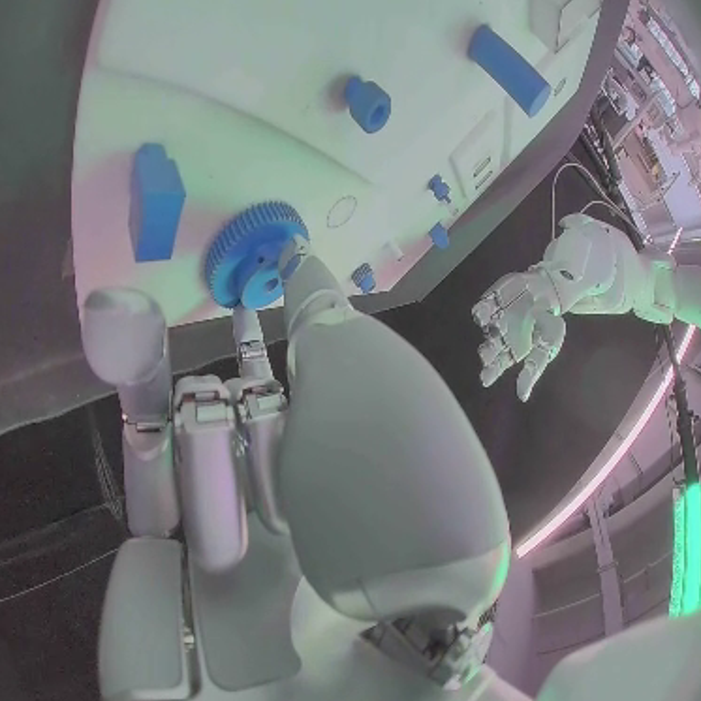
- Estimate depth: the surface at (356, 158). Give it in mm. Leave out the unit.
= 119
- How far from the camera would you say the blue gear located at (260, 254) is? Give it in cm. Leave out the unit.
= 11.0
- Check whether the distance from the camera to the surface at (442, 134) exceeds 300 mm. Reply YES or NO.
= NO
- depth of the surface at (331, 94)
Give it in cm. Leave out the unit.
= 7.8
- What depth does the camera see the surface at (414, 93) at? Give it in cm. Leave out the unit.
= 10.2
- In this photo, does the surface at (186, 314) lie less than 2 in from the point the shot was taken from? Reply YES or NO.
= NO
